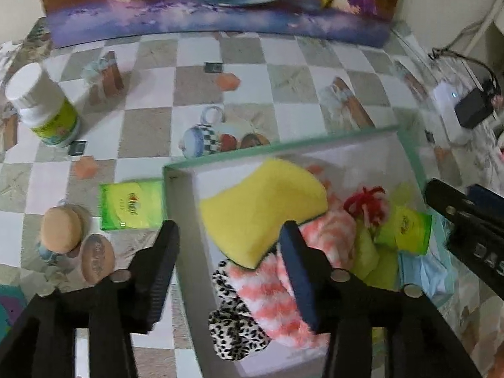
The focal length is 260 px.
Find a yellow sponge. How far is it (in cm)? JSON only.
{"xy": [244, 218], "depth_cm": 19.8}
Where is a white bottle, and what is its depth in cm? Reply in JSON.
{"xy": [40, 102], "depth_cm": 20.5}
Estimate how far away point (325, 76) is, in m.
0.335
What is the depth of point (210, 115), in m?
0.299
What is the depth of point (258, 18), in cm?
35.3
